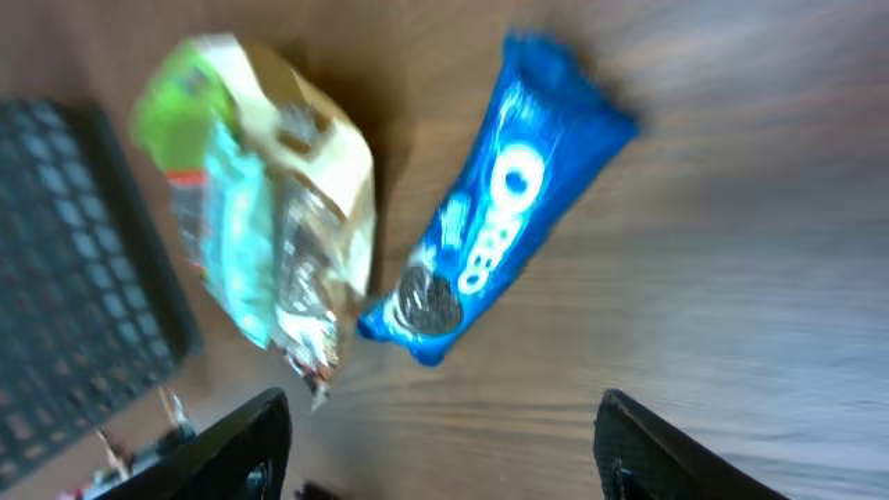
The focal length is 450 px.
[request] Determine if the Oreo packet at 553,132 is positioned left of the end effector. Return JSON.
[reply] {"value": false}
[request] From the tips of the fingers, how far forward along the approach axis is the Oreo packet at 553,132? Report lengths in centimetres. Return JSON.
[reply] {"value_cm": 9.9}
